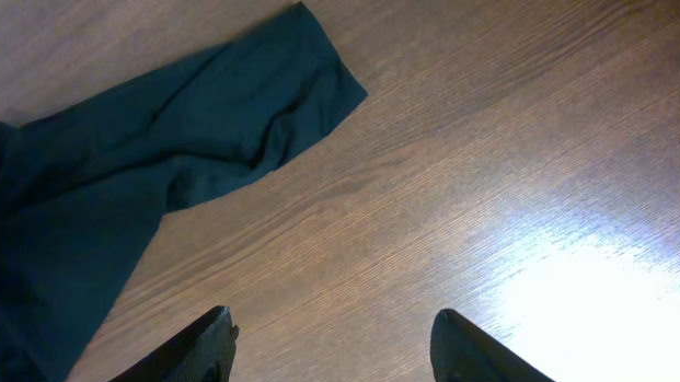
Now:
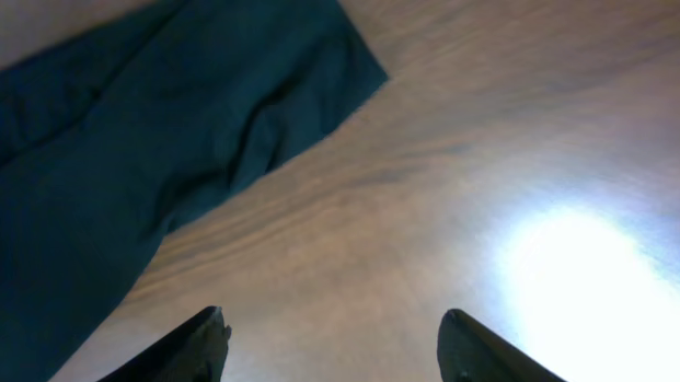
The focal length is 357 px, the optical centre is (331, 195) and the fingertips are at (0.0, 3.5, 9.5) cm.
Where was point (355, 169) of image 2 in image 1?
[326, 183]
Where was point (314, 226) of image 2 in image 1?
[299, 231]
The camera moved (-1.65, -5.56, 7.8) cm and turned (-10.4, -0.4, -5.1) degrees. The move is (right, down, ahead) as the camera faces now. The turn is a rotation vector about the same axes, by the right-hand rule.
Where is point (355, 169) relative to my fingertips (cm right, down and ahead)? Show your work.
Match in image 1: (326, 183)
Lens distortion: small
Without the rotation = (326, 183) rotated by (10.4, 0.4, 5.1) degrees = (332, 117)
Parallax in y = 117 - 169 = -52 px
Pixels from centre = 117 - 195 = -78 px
Depth = (focal length × move down - pixels from centre × move ahead) / parallax = (357 × (-5.56) - (-78) × 7.8) / (-52) = (-1984.92 - (-608.4)) / (-52) = -1376.52 / (-52) = 26.5 cm
Right of the camera = (x - centre x) × depth / focal length = (355 - 331) × 26.5 / 357 = 1.8 cm
Down from the camera = (y - centre y) × depth / focal length = (169 - 195) × 26.5 / 357 = -1.9 cm
Offset = (right, down, depth) - fingertips = (1.8, -1.9, 26.5) - (0.0, 3.5, 9.5) = (1.8, -5.4, 17.0) cm
Between the fingers? no
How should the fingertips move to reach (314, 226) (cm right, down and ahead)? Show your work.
Match in image 1: (299, 231)
Lens distortion: small
Without the rotation = (299, 231) rotated by (10.4, 0.4, 5.1) degrees = (301, 163)
Parallax in y = 163 - 226 = -63 px
Pixels from centre = 163 - 195 = -32 px
Depth = (focal length × move down - pixels from centre × move ahead) / parallax = (357 × (-5.56) - (-32) × 7.8) / (-63) = (-1984.92 - (-249.6)) / (-63) = -1735.32 / (-63) = 27.5 cm
Right of the camera = (x - centre x) × depth / focal length = (314 - 331) × 27.5 / 357 = -1.3 cm
Down from the camera = (y - centre y) × depth / focal length = (226 - 195) × 27.5 / 357 = 2.4 cm
Offset = (right, down, depth) - fingertips = (-1.3, 2.4, 27.5) - (0.0, 3.5, 9.5) = (-1.3, -1.1, 18.0) cm
Between the fingers? no
